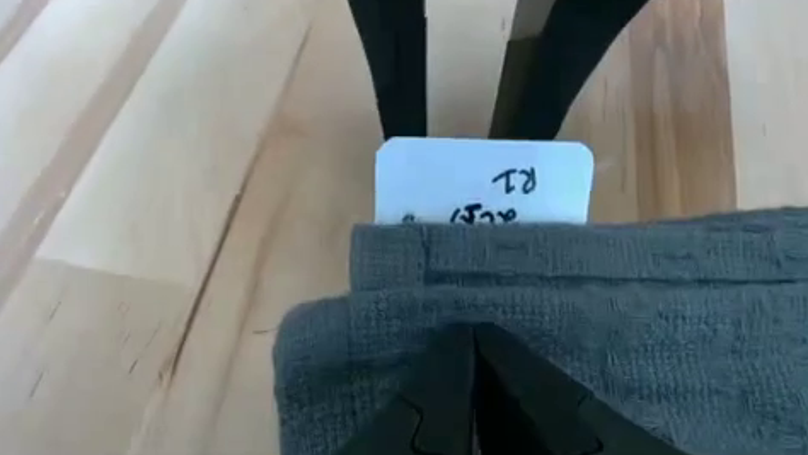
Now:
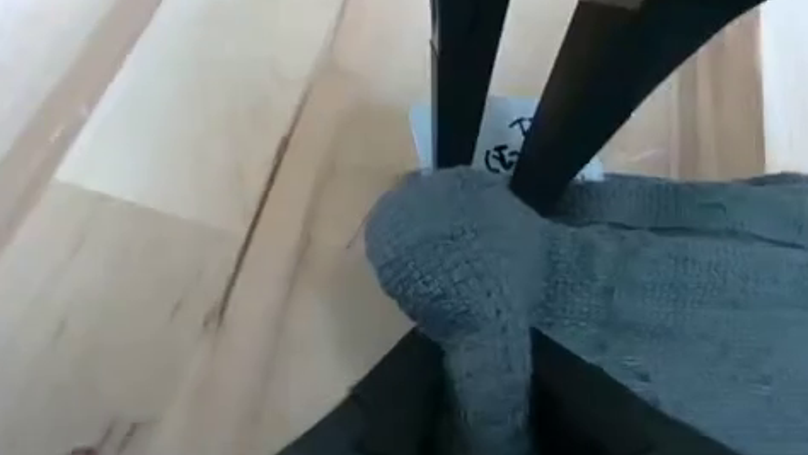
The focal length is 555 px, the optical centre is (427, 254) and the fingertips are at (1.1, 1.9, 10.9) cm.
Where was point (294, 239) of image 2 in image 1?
[243, 291]
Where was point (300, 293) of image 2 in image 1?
[247, 345]
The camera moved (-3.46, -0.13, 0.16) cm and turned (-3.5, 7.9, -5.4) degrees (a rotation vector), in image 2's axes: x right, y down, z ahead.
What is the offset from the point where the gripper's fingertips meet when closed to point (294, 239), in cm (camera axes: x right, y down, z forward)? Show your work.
In image 1: (243, 291)
Lens distortion: small
Corrected for the turn = (243, 291) rotated by (3.5, -7.9, 5.4) degrees = (153, 236)
Disparity in x = 153 - 294 = -141 px
Pixels from centre = 153 - 427 = -274 px
Depth = (focal length × move right - pixels from centre × move ahead) / disparity = (555 × (-3.46) - (-274) × 0.16) / (-141) = (-1920.3 - (-43.84)) / (-141) = -1876.46 / (-141) = 13.3 cm
Right of the camera = (x - centre x) × depth / focal length = (294 - 427) × 13.3 / 555 = -3.2 cm
Down from the camera = (y - centre y) × depth / focal length = (239 - 254) × 13.3 / 555 = -0.4 cm
From the fingertips = (right, down, depth) - fingertips = (-3.2, -0.4, 13.3) - (1.1, 1.9, 10.9) = (-4.3, -2.3, 2.4) cm
Between the fingers? no
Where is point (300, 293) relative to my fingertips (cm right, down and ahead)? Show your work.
In image 1: (247, 345)
Lens distortion: small
Corrected for the turn = (247, 345) rotated by (3.5, -7.9, 5.4) degrees = (153, 293)
Disparity in x = 153 - 300 = -147 px
Pixels from centre = 153 - 427 = -274 px
Depth = (focal length × move right - pixels from centre × move ahead) / disparity = (555 × (-3.46) - (-274) × 0.16) / (-147) = (-1920.3 - (-43.84)) / (-147) = -1876.46 / (-147) = 12.8 cm
Right of the camera = (x - centre x) × depth / focal length = (300 - 427) × 12.8 / 555 = -2.9 cm
Down from the camera = (y - centre y) × depth / focal length = (293 - 254) × 12.8 / 555 = 0.9 cm
From the fingertips = (right, down, depth) - fingertips = (-2.9, 0.9, 12.8) - (1.1, 1.9, 10.9) = (-4.0, -1.0, 1.9) cm
Between the fingers? no
